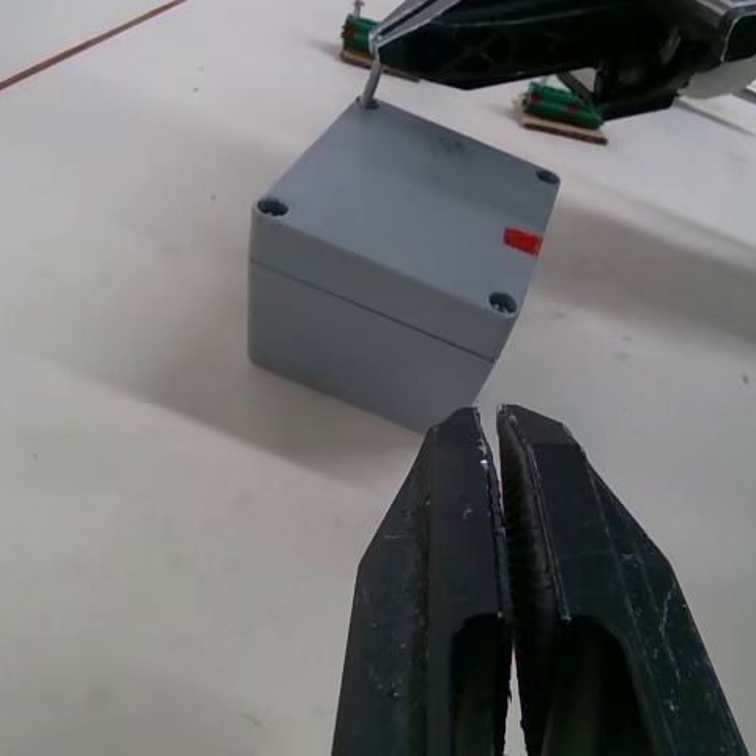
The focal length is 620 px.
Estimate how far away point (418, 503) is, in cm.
7.5
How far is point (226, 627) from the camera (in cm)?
14.0
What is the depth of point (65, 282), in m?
0.187
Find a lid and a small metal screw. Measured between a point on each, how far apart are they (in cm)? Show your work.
Lid: pixel (399, 196), depth ≈ 17.0 cm
Small metal screw: pixel (374, 84), depth ≈ 19.2 cm
Difference across the image ≈ 4.3 cm
Depth difference = 19.2 − 17.0 = 2.2 cm
Straight-line distance = √(difference across the image² + depth difference²) = √(4.3² + 2.2²) = 4.8 cm
